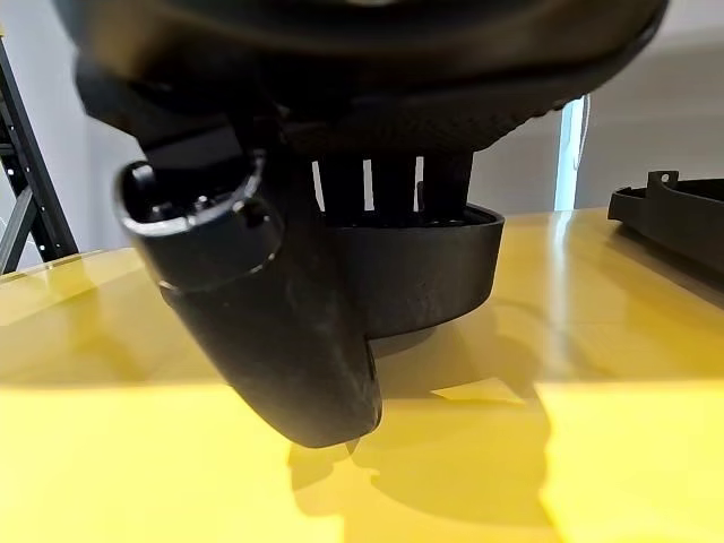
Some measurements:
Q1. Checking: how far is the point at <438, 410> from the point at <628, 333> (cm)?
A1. Going straight from the point at <438, 410> to the point at <628, 333> covers 9.4 centimetres.

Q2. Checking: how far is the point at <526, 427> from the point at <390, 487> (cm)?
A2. Going straight from the point at <526, 427> to the point at <390, 487> covers 4.3 centimetres.

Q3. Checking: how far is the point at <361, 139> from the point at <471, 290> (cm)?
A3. Going straight from the point at <361, 139> to the point at <471, 290> covers 5.3 centimetres.

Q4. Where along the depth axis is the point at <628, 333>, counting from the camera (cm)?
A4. Looking through the camera, the point at <628, 333> is about 14.0 centimetres away.

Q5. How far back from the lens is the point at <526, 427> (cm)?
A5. Along the camera's viewing axis, the point at <526, 427> is 9.7 centimetres out.

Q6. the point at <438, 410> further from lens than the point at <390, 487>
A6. Yes.

